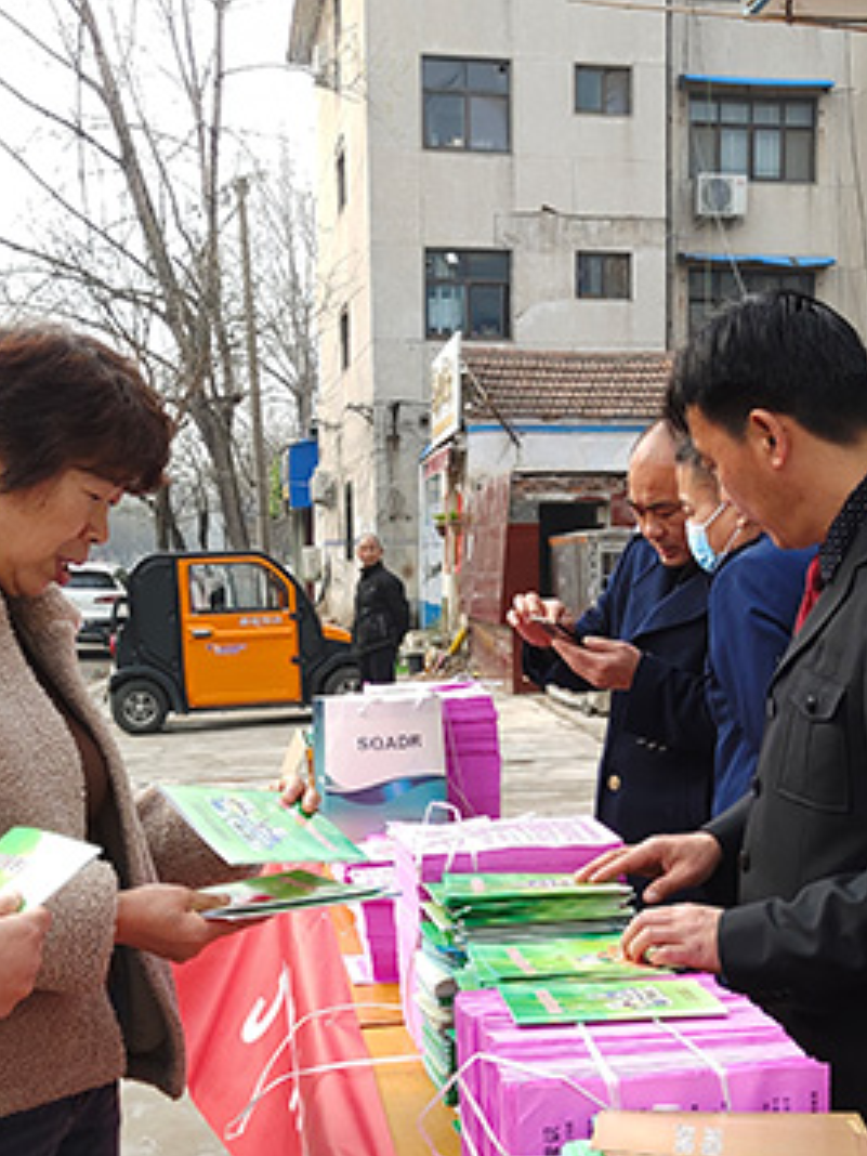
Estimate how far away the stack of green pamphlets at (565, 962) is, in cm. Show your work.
Endpoints: (457, 981), (645, 968)
True span ~ 21.6 cm
Apparent span = sqrt((645 - 457)**2 + (981 - 968)**2) = 188 px
Focal length ~ 1400 px
Distance = focal length * true span / apparent span = 1400 * 21.6 / 188 = 160.9 cm
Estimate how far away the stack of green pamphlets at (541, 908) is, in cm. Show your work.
Endpoints: (426, 904), (633, 904)
True span ~ 26.2 cm
Apparent span = 633 - 426 = 207 px
Distance = focal length * true span / apparent span = 1400 * 26.2 / 207 = 177.2 cm
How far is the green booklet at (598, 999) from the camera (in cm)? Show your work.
Endpoints: (504, 1006), (718, 996)
True span ~ 22.2 cm
Apparent span = sqrt((718 - 504)**2 + (1006 - 996)**2) = 214 px
Distance = focal length * true span / apparent span = 1400 * 22.2 / 214 = 145.2 cm
